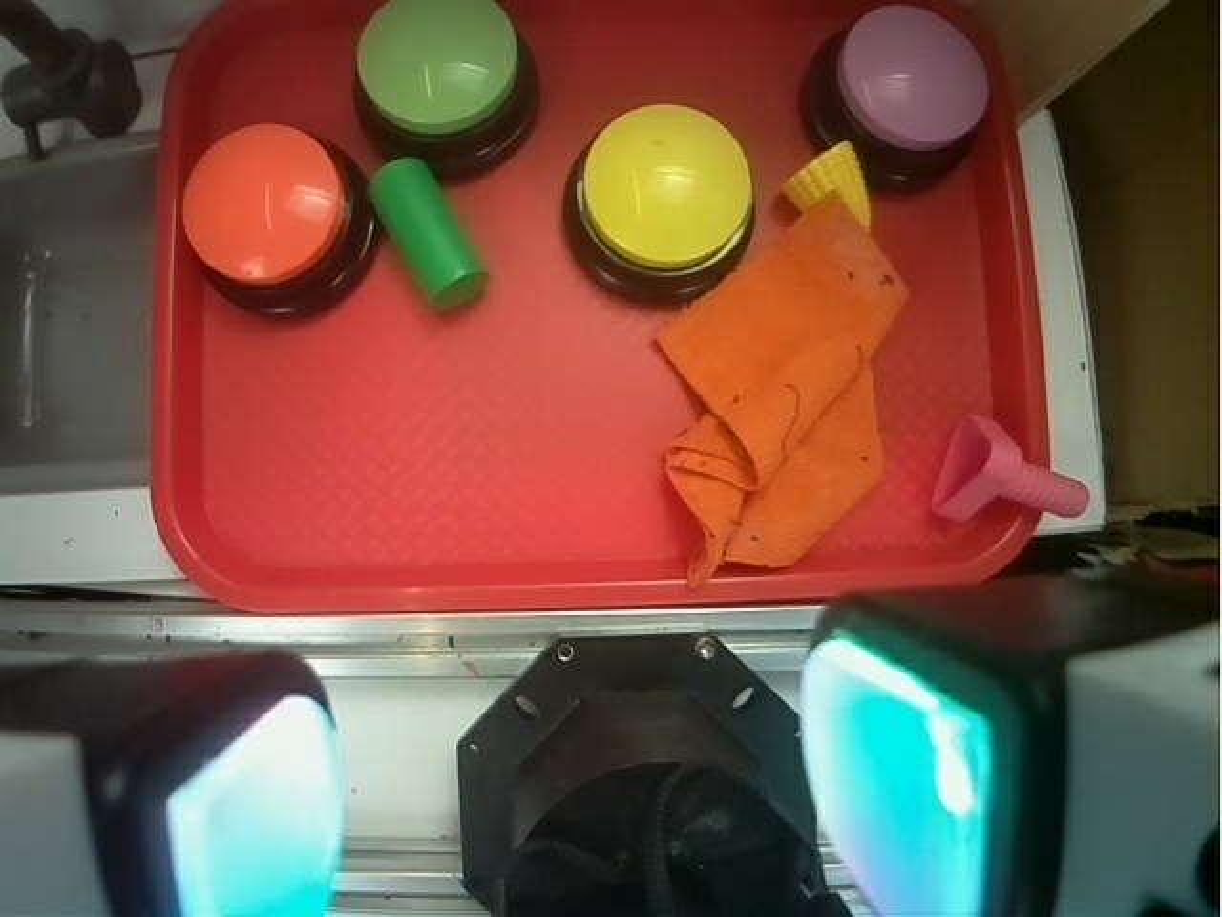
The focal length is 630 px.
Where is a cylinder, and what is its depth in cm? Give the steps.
Location: (428, 234)
Endpoints: (388, 164), (465, 302)
Apparent size = √((465 − 388)² + (302 − 164)²) = 158 px
Physical size ≈ 6.6 cm
Depth = focal length × physical size ÷ apparent size = 630 × 6.6 ÷ 158 = 26.3 cm
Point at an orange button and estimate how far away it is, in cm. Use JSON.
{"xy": [266, 201], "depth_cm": 25.8}
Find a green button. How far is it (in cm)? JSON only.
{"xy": [440, 67], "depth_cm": 26.0}
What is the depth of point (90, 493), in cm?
28.6
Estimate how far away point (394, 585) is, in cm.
27.3
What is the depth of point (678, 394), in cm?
28.5
